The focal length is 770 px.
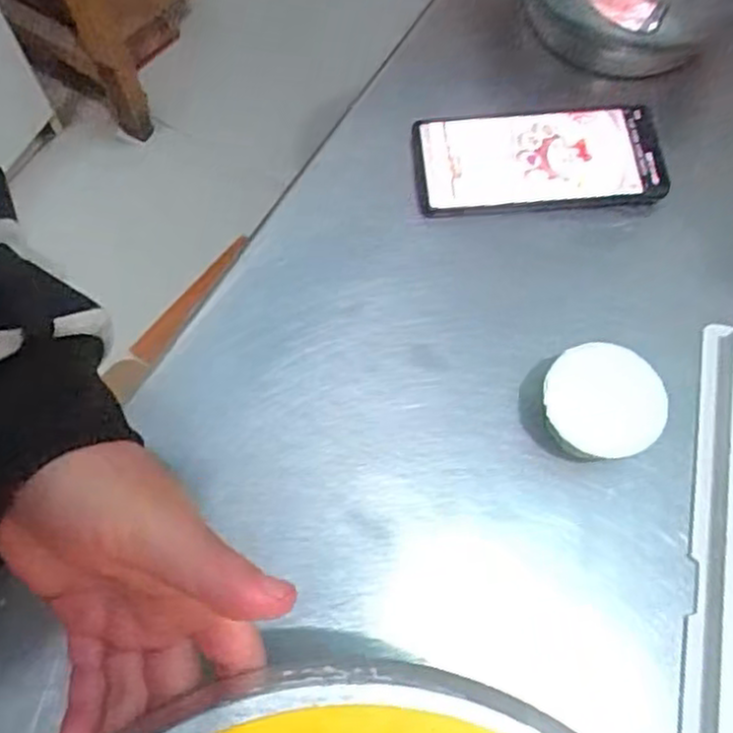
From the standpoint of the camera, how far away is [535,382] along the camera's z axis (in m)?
0.468

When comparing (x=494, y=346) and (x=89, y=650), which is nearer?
(x=89, y=650)

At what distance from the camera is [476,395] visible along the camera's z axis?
1.531 feet

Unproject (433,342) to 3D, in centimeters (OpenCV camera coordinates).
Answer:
(4.2, -1.5, 48.1)

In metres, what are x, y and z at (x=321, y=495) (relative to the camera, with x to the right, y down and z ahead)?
(-0.026, 0.075, 0.446)

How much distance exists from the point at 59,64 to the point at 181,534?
1297 millimetres

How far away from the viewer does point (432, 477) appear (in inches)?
17.66

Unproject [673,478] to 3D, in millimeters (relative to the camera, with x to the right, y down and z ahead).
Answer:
(176, 64, 440)

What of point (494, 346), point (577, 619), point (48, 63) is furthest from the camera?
point (48, 63)

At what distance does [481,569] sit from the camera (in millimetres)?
437

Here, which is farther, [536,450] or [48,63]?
[48,63]

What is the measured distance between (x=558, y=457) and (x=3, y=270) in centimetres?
31.5

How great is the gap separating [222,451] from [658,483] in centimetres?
25.6

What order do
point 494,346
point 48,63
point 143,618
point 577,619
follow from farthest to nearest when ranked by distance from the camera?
point 48,63, point 494,346, point 577,619, point 143,618

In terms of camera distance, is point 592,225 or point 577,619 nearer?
point 577,619

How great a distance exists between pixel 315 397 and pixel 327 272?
0.286 feet

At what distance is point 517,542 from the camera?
0.440 m

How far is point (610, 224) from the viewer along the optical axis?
50.7 cm

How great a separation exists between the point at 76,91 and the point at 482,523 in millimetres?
1250

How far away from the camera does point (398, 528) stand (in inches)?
17.28

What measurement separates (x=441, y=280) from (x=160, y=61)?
137.9 centimetres

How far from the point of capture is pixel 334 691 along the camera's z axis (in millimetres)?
285

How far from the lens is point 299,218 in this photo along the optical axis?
20.33 inches
